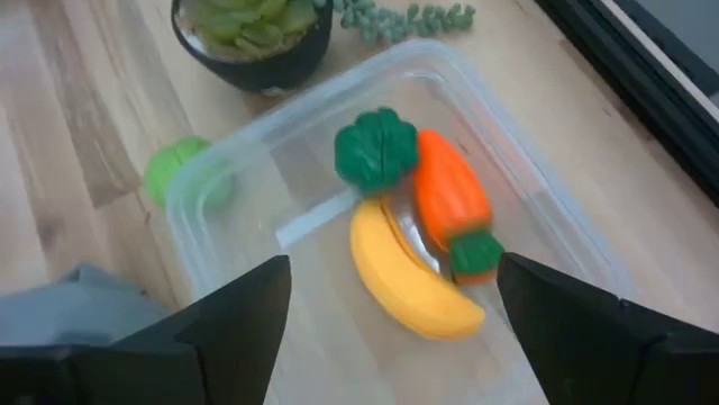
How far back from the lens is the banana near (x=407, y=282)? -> 19.3 cm
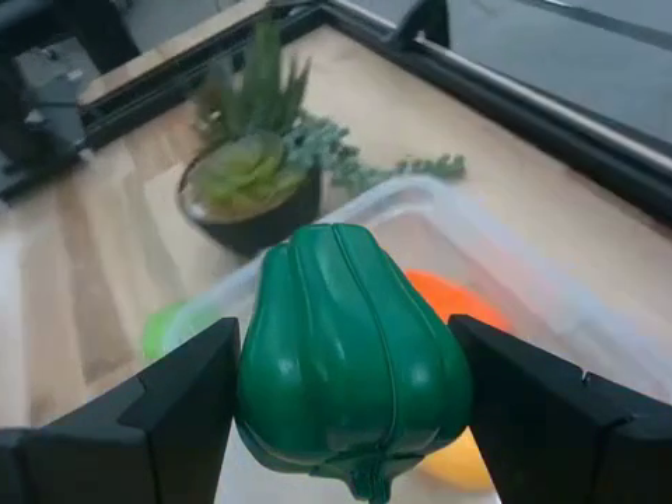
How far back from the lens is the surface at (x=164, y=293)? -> 33.3 cm
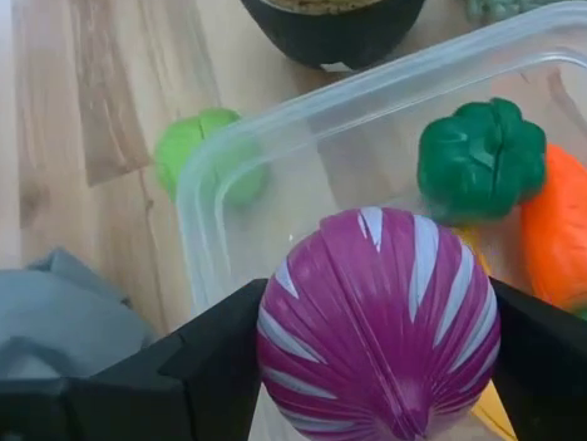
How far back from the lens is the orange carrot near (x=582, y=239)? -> 13.6 cm
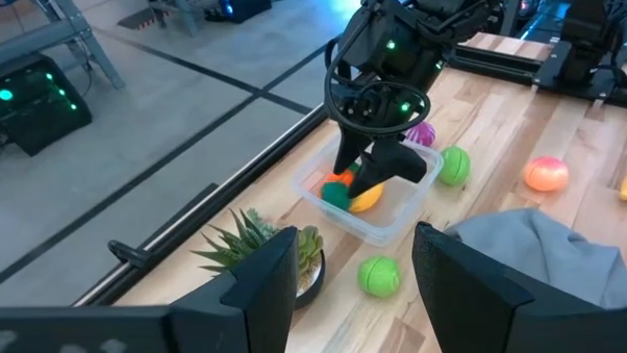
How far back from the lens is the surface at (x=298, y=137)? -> 64.7 cm
